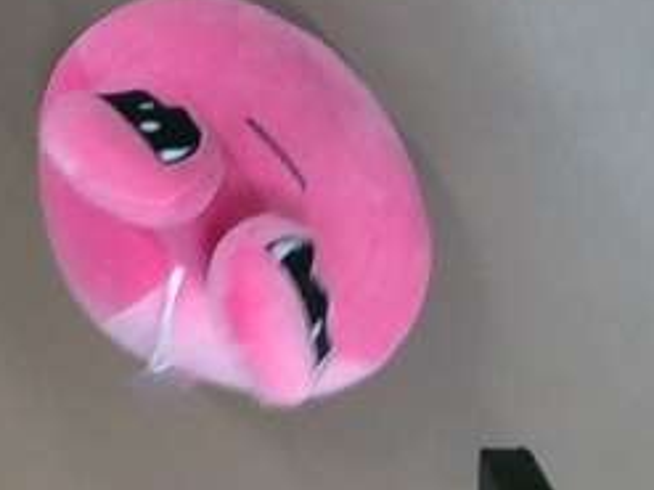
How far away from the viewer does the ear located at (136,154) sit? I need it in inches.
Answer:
Somewhere near 13.0 inches.
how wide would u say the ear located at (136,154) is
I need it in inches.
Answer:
My estimate is 2.4 inches.
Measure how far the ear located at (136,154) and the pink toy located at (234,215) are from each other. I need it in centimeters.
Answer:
~5.5 centimeters
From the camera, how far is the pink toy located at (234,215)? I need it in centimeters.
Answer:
Estimated at 36.9 centimeters.
